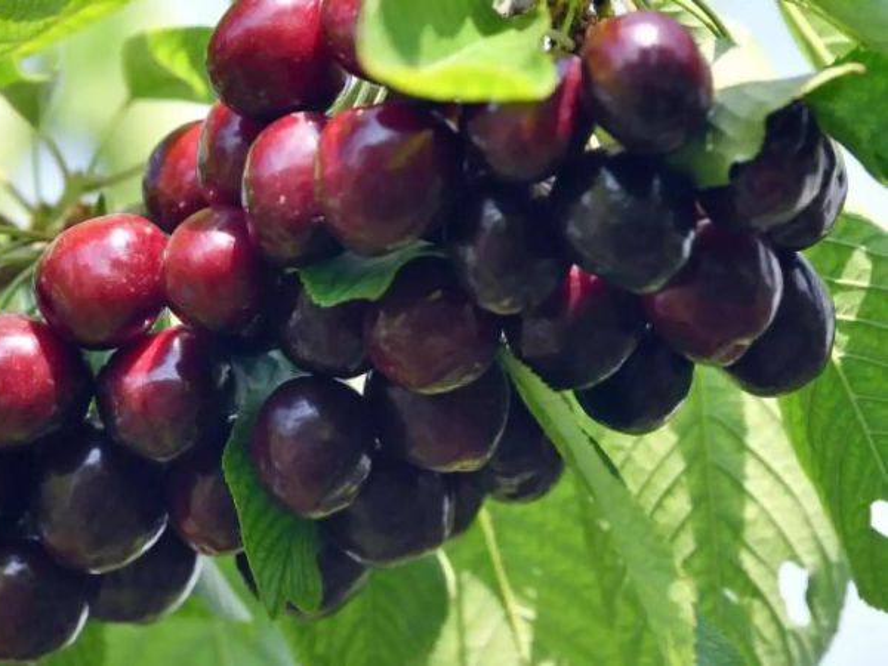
What's the z-distance of the ripe cherry at (791, 335) from the camera?
About 50.7 centimeters
What's the z-distance of the dark red cherry at (287, 191) from the camera?
About 48.8 centimeters
What's the z-distance of pixel (385, 456) from the camera?
About 52.5 centimeters
What's the z-distance of the cherry at (385, 175) from the camera?
About 47.3 centimeters
What's the z-distance of pixel (136, 425) from the camera?
About 51.5 centimeters
What's the z-distance of pixel (357, 159) from the camera?
About 47.7 centimeters
